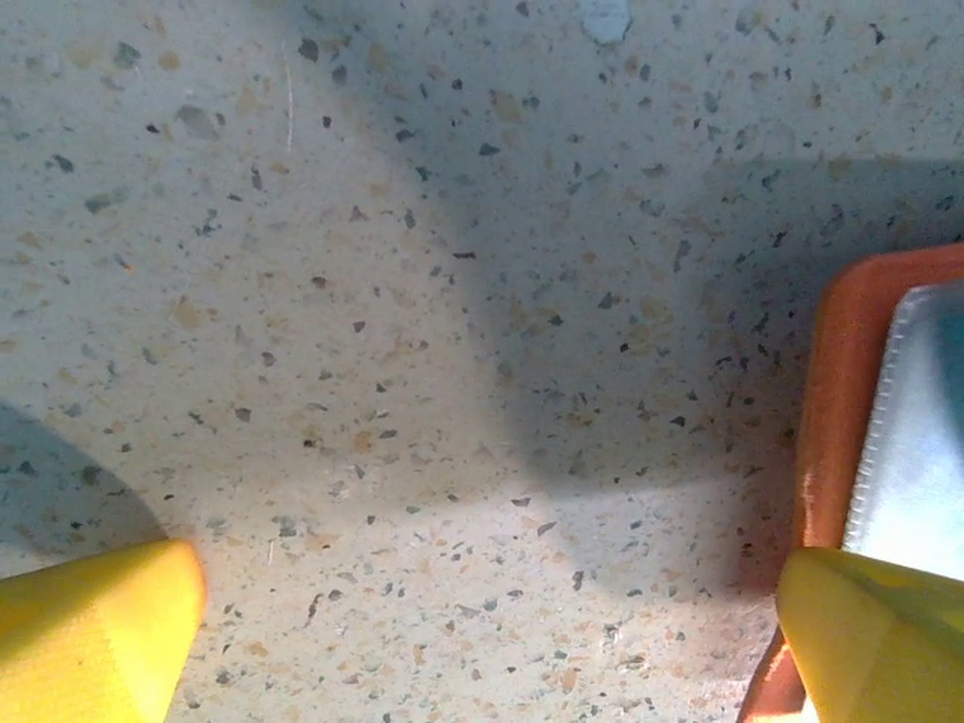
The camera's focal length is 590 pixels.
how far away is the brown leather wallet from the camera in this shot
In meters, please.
Approximately 0.084m

